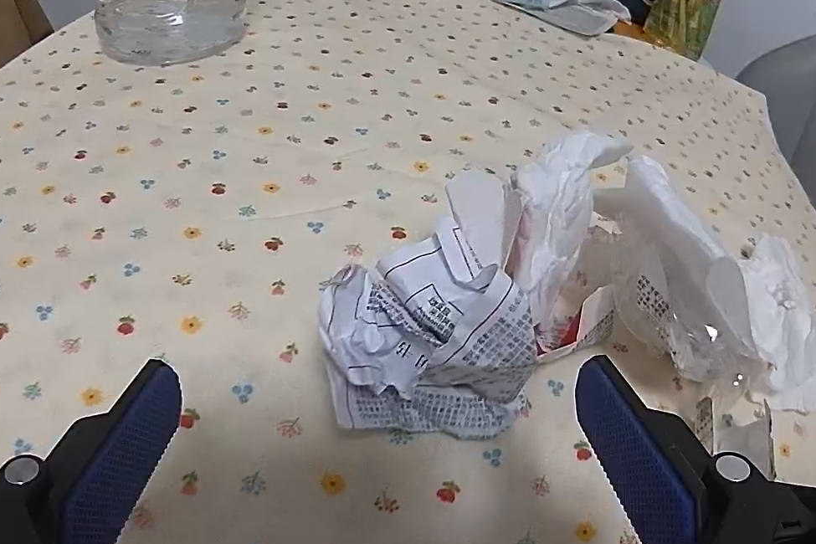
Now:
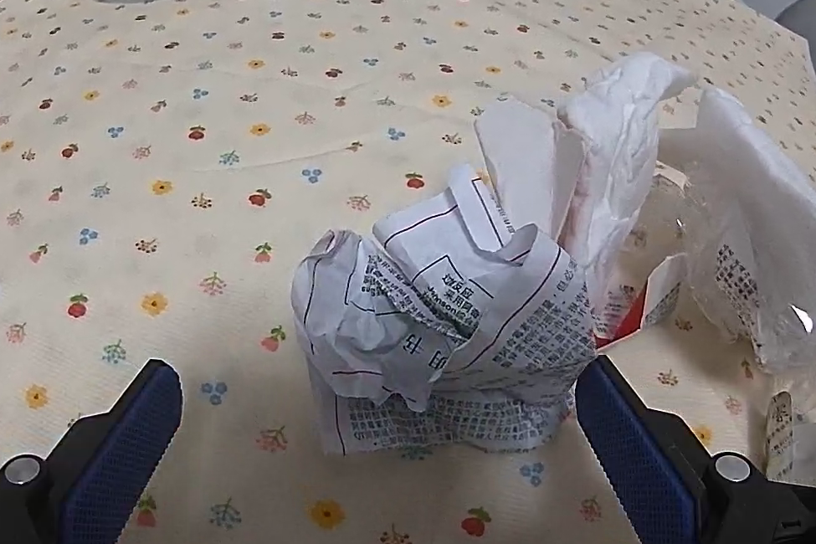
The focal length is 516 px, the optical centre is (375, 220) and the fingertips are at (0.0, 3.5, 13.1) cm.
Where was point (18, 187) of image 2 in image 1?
[63, 225]
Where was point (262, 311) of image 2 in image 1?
[279, 332]
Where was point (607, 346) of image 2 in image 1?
[549, 354]
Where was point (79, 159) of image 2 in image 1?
[117, 205]
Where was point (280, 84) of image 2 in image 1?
[287, 148]
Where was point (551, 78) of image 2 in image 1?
[516, 145]
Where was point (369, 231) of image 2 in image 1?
[374, 265]
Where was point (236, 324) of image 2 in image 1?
[259, 341]
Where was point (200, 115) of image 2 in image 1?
[220, 174]
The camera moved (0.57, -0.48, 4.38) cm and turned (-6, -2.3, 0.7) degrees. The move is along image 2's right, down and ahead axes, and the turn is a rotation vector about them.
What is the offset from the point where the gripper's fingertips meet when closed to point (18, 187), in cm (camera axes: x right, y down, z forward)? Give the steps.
In image 1: (63, 225)
Lens distortion: too large to triangulate
Depth by eye ≈ 16.9 cm
Right of the camera ≈ -14.2 cm
Down from the camera ≈ -1.3 cm
From the fingertips = (right, down, depth) - fingertips = (-14.2, -1.3, 16.9) - (0.0, 3.5, 13.1) = (-14.2, -4.8, 3.8) cm
Would the fingertips close on that exact spot? no
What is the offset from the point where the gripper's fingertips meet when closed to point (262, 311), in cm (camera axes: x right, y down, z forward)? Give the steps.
In image 1: (279, 332)
Lens distortion: small
Corrected for the turn = (279, 332) rotated by (6, 2.3, -0.7) degrees = (303, 277)
Disparity in x = 303 - 262 = 41 px
Pixels from centre = 303 - 375 = -72 px
Depth = (focal length × move right - pixels from centre × move ahead) / disparity = (516 × 0.57 - (-72) × 4.38) / 41 = (294.12 - (-315.36)) / 41 = 609.48 / 41 = 14.9 cm
Right of the camera ≈ -3.4 cm
Down from the camera ≈ 2.7 cm
From the fingertips = (right, down, depth) - fingertips = (-3.4, 2.7, 14.9) - (0.0, 3.5, 13.1) = (-3.4, -0.8, 1.8) cm
Would the fingertips close on that exact spot? no
